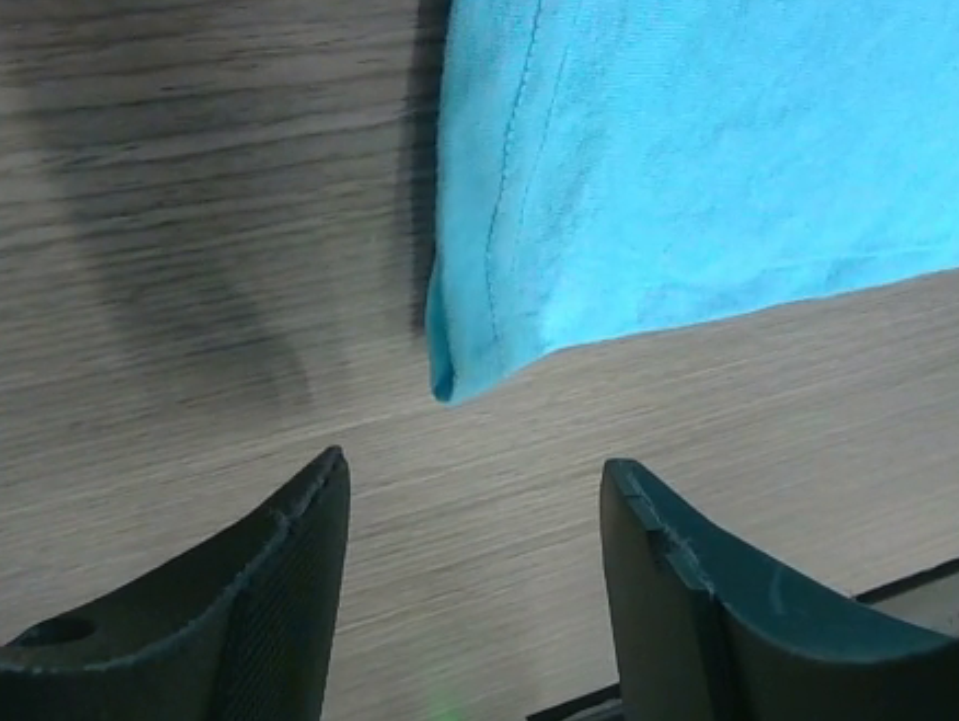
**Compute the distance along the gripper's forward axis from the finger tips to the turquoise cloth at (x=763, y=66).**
around 0.042 meters

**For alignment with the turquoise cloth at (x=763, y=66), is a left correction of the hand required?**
no

